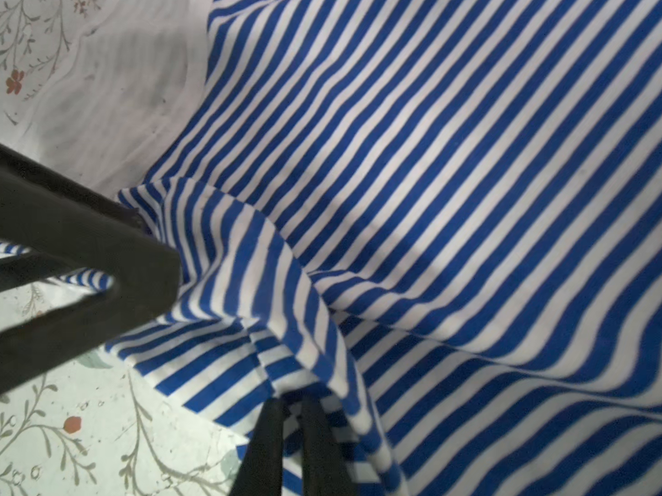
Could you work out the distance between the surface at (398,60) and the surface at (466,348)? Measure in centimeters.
11.0
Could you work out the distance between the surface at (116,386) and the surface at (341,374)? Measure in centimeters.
12.1
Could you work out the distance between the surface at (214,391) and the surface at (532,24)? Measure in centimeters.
18.3
